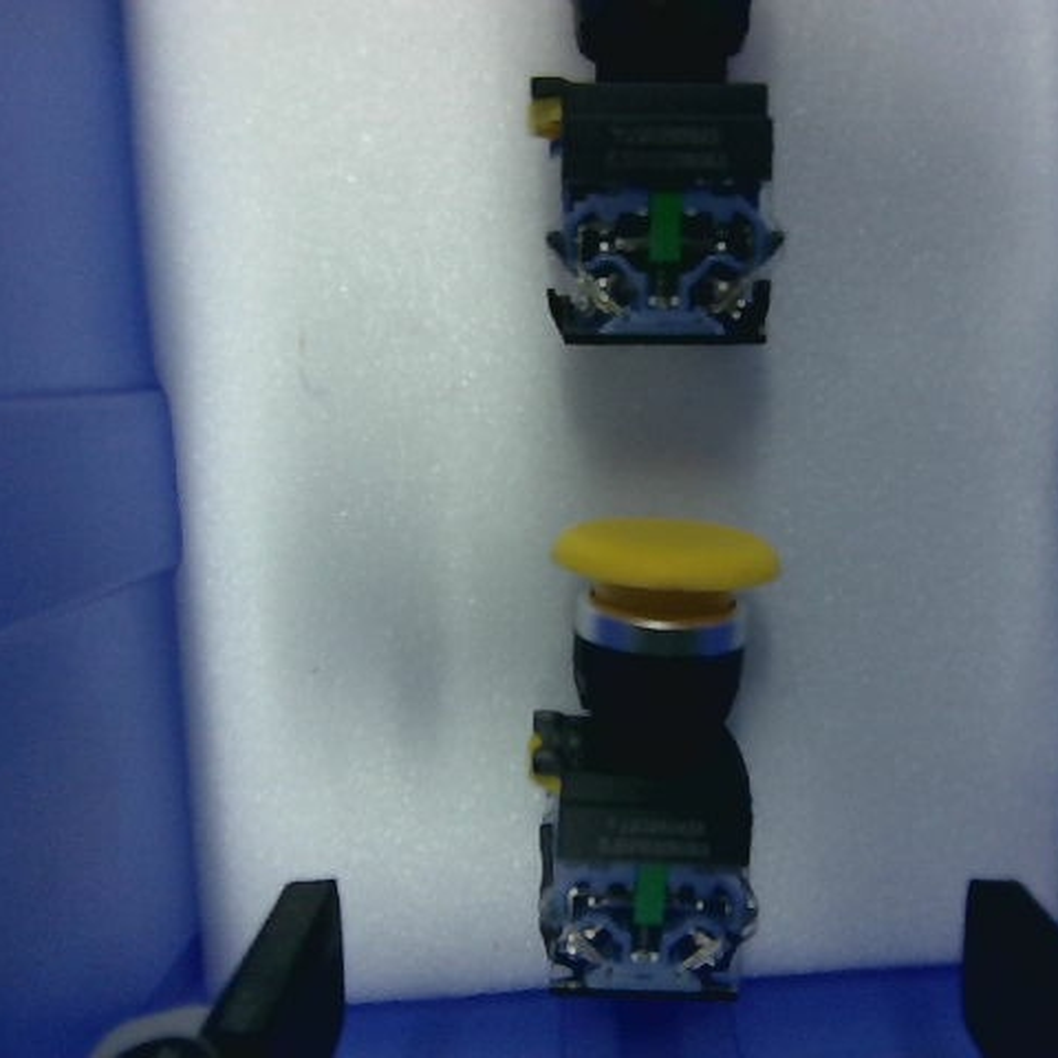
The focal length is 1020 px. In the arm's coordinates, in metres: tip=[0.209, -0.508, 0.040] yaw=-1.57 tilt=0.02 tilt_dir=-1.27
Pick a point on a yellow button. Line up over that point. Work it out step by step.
Yellow button: at (629, 552)
Going straight down, the gripper lands at: (657, 872)
Offset right in the image ≈ -0.004 m
Offset up in the image ≈ 0.052 m
Image right, in the arm's axes = (cos(yaw), sin(yaw)) = (cos(-1.57), sin(-1.57)) = (0.001, -1.000)
Image up, in the arm's axes = (-sin(yaw), cos(yaw)) = (1.000, 0.001)
Move = offset right × image right + offset up × image up = -0.004 × (0.001, -1.000) + 0.052 × (1.000, 0.001) = (0.052, 0.004) m
Goal = tip + move = (0.209, -0.508) + (0.052, 0.004) = (0.261, -0.504) m
Length of the move = √(0.052² + 0.004²) = 0.052 m
Lined up already (within 0.02 m)? 0.052 ≥ 0.02, so no
